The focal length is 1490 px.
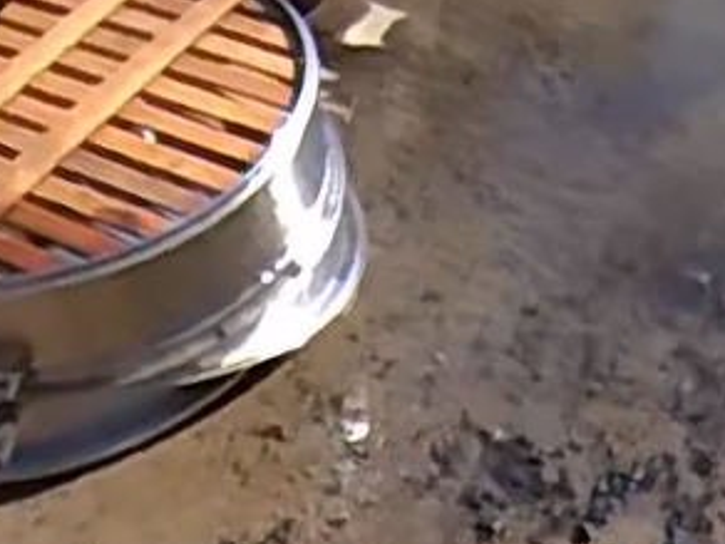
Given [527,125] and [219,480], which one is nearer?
[219,480]

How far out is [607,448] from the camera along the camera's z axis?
0.898 m

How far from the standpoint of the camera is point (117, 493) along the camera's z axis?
3.095ft

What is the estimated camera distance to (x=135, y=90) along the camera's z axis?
99.5 centimetres

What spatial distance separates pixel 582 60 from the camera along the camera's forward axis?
1.248 metres

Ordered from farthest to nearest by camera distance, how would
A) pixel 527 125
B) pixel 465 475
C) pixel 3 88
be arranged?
pixel 527 125 > pixel 3 88 > pixel 465 475

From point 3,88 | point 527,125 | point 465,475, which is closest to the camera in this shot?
point 465,475

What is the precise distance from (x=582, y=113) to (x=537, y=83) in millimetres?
50

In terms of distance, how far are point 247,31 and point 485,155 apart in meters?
0.222

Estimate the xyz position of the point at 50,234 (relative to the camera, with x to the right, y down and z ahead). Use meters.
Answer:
(-0.183, -0.022, 0.911)

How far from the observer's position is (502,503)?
885mm

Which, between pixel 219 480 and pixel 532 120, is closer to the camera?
pixel 219 480

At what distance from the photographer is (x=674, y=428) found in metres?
0.901

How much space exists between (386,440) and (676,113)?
15.59 inches

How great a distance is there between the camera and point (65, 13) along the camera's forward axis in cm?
105.4

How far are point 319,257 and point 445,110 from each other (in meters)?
0.196

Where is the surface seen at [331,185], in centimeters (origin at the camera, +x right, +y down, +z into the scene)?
(-2.1, -6.2, 107.1)

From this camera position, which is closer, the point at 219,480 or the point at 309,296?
the point at 219,480

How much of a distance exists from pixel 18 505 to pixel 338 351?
0.221 m

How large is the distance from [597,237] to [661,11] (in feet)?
1.118

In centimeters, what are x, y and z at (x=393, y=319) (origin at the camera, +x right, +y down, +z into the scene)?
(2.2, 3.2, 102.2)

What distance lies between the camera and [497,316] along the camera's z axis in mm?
1012

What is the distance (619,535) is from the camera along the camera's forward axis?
0.848 metres
